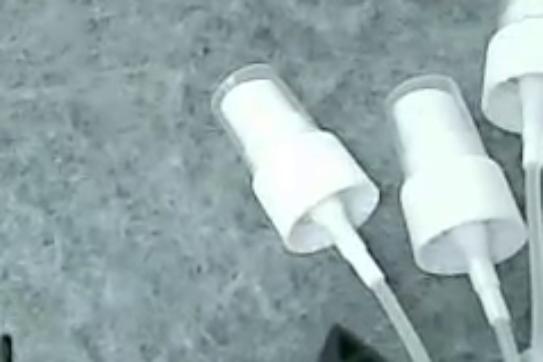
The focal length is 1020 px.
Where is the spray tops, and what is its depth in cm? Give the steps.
Location: (466, 194)
Endpoints: (402, 189), (501, 166)
Apparent span = √((501 − 402)² + (189 − 166)²) = 102 px
Actual span ≈ 1.9 cm
Distance from the camera = focal length × actual span / apparent span = 1020 × 1.9 / 102 = 19.0 cm
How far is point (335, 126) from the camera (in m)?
0.220
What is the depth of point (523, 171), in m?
0.209
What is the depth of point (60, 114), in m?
0.230
